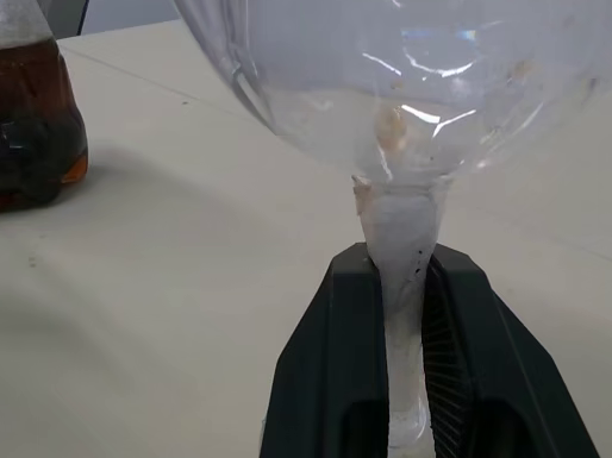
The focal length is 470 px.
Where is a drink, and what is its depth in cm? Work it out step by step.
Location: (27, 129)
Opposite edges: (7, 48), (34, 204)
Size in pixels = √((34 - 7)² + (204 - 48)²) = 158 px
Physical size ≈ 7.2 cm
Depth = focal length × physical size / size in pixels = 470 × 7.2 / 158 = 21.4 cm
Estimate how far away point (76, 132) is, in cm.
23.6
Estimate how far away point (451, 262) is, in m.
0.080
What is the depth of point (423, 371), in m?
0.085
